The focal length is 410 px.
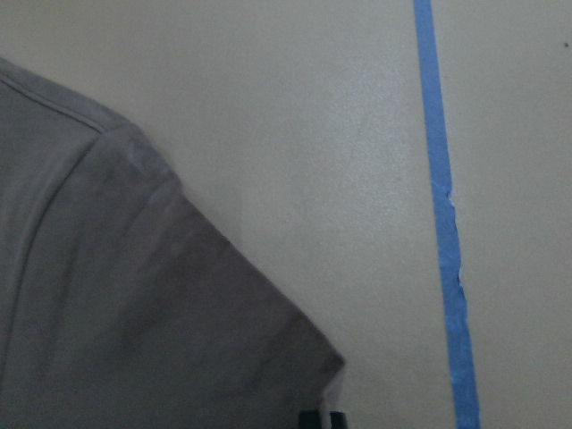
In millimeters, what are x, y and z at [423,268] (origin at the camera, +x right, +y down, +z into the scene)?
(62, 25, 188)

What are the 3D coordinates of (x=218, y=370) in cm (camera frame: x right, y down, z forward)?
(-2.9, 6.7, 17.7)

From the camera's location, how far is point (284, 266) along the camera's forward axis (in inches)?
7.53

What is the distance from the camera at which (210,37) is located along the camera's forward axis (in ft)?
0.79

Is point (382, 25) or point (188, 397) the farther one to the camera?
point (382, 25)

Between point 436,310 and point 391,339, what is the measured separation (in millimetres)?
24

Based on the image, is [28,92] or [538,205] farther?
[28,92]

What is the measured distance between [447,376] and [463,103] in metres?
0.14

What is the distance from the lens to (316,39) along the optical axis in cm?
23.7

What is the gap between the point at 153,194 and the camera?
20.7cm

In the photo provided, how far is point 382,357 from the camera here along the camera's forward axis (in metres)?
0.18

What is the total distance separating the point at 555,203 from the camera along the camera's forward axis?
0.20m

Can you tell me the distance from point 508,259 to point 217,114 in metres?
0.16

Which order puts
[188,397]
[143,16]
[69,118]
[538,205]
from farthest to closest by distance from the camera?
[143,16] → [69,118] → [538,205] → [188,397]

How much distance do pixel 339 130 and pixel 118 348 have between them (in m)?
0.15

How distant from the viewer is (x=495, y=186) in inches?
7.89

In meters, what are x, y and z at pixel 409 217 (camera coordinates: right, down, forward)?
(0.058, 0.002, 0.197)

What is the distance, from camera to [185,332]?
0.18 m

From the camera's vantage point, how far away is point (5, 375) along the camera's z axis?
0.18 meters

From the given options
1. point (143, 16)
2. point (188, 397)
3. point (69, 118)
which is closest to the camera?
point (188, 397)

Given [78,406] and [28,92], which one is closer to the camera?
[78,406]

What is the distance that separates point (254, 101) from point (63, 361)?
0.510ft

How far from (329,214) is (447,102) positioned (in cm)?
8.9
